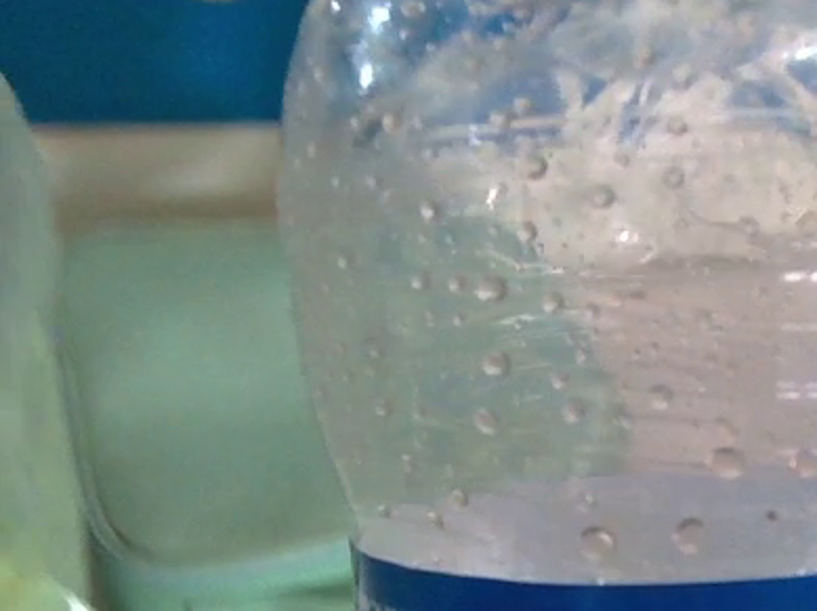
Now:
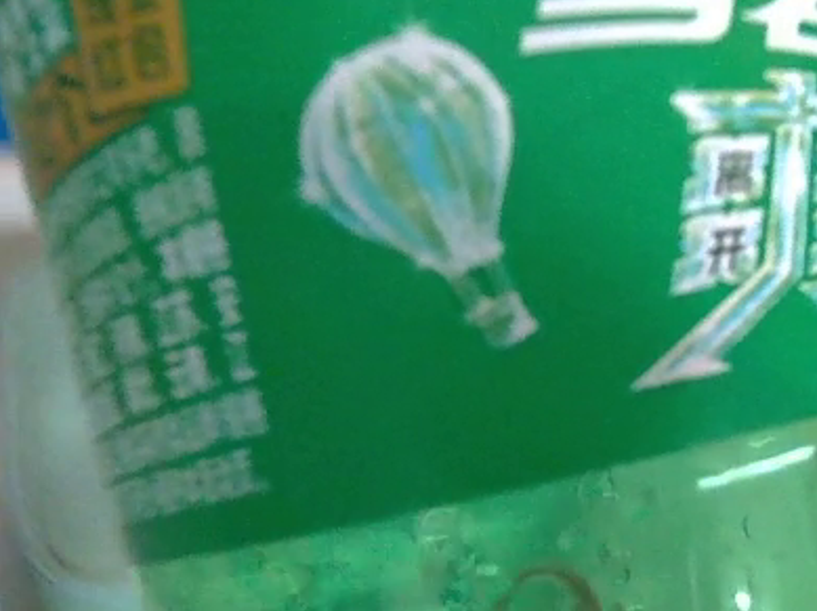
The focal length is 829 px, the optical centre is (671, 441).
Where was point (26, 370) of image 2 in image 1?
[74, 353]
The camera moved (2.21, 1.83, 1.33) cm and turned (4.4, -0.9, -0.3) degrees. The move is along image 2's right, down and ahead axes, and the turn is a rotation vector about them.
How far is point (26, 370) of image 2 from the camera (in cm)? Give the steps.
Match in image 1: (74, 353)
Lens distortion: too large to triangulate
Estimated depth ≈ 36.0 cm
